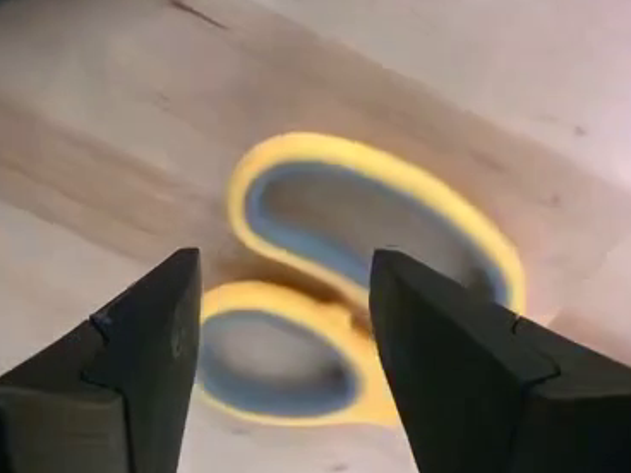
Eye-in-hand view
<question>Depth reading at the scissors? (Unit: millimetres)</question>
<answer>143</answer>
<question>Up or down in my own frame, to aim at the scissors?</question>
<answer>down</answer>
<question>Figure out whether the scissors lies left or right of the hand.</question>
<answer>right</answer>
